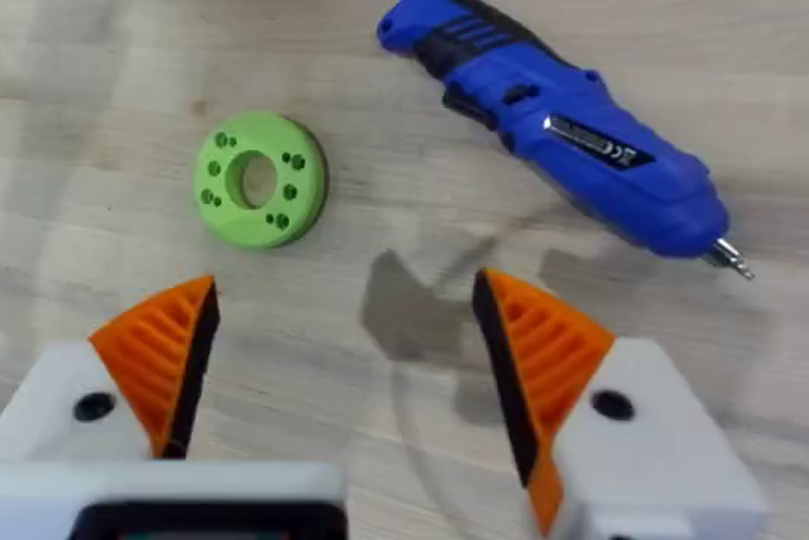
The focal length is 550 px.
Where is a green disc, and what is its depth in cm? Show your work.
Location: (258, 134)
Endpoints: (260, 111), (260, 248)
Size in the image = 248 − 111 = 137 px
Actual size ≈ 8.7 cm
Depth = focal length × actual size ÷ size in the image = 550 × 8.7 ÷ 137 = 34.9 cm
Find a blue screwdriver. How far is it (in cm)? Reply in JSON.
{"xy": [637, 182], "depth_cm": 26.1}
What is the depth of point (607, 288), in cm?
30.5
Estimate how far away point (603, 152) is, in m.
0.264
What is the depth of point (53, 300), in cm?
44.1
